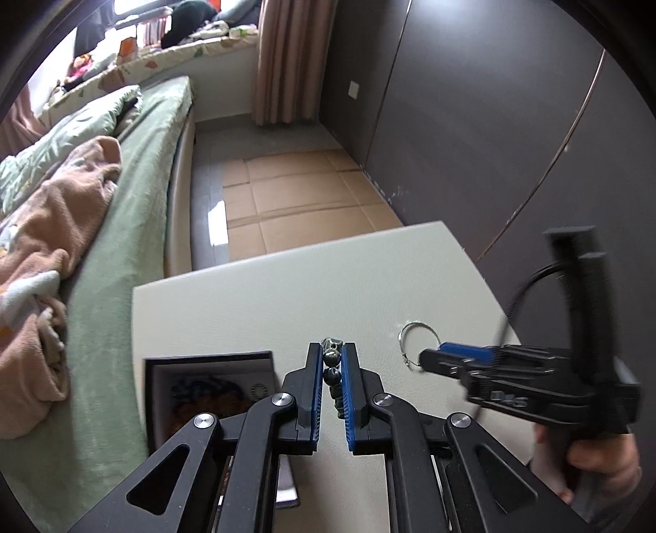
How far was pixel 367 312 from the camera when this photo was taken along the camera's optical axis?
0.859ft

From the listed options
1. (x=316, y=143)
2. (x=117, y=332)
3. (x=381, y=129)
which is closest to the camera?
(x=117, y=332)

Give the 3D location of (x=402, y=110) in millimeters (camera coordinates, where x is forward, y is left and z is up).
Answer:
(769, -277, 670)

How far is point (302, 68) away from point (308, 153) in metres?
0.575

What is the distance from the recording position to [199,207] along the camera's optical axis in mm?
908

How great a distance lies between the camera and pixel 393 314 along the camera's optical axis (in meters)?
0.265

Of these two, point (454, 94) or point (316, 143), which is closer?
point (454, 94)

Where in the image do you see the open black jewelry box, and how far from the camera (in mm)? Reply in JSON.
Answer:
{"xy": [213, 381], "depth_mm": 182}

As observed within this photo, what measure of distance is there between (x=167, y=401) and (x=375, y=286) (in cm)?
23.9

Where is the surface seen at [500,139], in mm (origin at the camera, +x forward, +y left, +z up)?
(469, -449, 384)

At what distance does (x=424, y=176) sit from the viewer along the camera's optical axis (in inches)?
31.51

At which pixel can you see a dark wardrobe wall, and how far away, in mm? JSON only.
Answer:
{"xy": [492, 122], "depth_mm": 469}

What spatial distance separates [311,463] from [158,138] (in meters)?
0.714

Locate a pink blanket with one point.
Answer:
(74, 204)

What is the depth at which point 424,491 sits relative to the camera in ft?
0.125

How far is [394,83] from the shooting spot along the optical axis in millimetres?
739

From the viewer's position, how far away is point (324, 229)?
3.013ft

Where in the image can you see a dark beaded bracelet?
(333, 371)

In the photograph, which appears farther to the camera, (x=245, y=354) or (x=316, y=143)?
(x=316, y=143)

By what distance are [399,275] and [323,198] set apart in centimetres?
81.5

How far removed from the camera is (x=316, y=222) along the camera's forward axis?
0.934m
